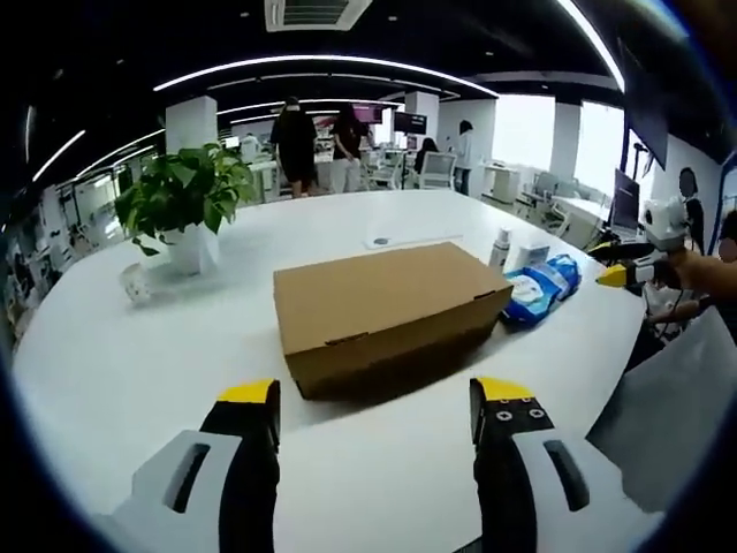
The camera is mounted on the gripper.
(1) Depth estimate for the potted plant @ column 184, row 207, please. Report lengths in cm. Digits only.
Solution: 36.4
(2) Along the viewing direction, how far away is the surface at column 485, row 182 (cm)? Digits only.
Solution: 451.3
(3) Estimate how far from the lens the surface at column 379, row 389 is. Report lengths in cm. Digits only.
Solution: 26.8
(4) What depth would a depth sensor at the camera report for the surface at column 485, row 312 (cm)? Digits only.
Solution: 29.3
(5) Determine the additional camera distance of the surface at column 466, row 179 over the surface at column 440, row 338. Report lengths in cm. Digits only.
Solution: 334.3
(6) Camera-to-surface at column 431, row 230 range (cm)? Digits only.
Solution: 71.5
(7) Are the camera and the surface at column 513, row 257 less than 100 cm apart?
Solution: Yep
